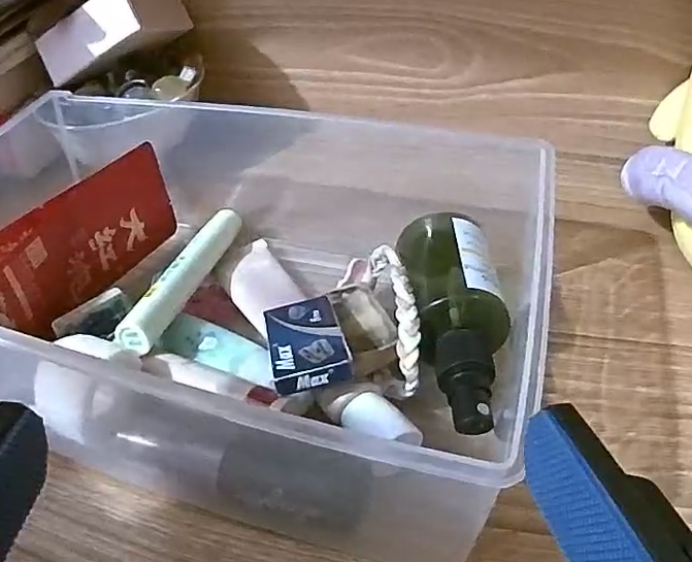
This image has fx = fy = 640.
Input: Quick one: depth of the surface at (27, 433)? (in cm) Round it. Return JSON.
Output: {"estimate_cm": 10}
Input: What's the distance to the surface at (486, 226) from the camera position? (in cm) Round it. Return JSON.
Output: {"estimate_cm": 28}
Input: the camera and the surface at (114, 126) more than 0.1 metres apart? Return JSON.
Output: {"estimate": true}
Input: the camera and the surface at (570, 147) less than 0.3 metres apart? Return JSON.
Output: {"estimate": false}
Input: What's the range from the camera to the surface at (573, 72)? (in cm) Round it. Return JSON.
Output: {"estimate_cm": 35}
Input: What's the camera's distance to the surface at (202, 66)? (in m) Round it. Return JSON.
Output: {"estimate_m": 0.37}
